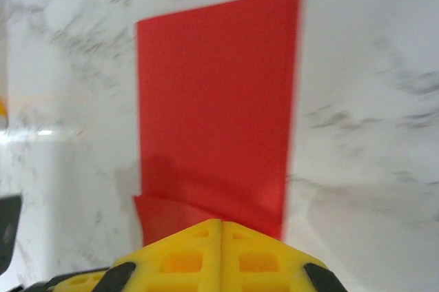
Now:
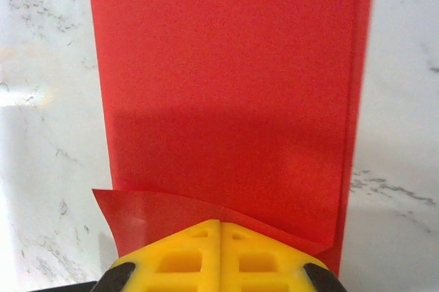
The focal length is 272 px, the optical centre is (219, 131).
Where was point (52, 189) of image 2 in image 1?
[90, 202]
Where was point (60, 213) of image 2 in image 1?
[96, 222]
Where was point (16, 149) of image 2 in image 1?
[63, 172]
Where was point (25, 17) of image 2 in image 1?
[82, 77]
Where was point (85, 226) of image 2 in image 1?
[115, 230]
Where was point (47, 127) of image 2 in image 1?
[91, 154]
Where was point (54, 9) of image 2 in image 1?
[104, 73]
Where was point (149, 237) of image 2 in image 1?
[164, 230]
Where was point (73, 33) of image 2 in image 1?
[116, 89]
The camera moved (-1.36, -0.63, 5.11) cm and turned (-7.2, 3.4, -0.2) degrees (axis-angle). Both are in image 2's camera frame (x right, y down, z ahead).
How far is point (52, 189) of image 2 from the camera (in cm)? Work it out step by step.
In image 1: (90, 202)
Lens distortion: small
Corrected for the turn = (90, 202) rotated by (7.2, -3.4, 0.2) degrees = (73, 168)
Parallax in x = 73 − 52 = 21 px
Pixels from centre = 73 − 219 = -146 px
Depth = (focal length × move right − pixels from centre × move ahead) / parallax = (272 × (-1.36) − (-146) × 5.11) / 21 = (-369.92 − (-746.06)) / 21 = 376.14 / 21 = 17.9 cm
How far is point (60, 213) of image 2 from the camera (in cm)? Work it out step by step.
In image 1: (96, 222)
Lens distortion: small
Corrected for the turn = (96, 222) rotated by (7.2, -3.4, 0.2) degrees = (80, 187)
Parallax in y = 187 − 213 = -26 px
Pixels from centre = 187 − 131 = 56 px
Depth = (focal length × move down − pixels from centre × move ahead) / parallax = (272 × (-0.63) − 56 × 5.11) / (-26) = (-171.36 − 286.16) / (-26) = -457.52 / (-26) = 17.6 cm
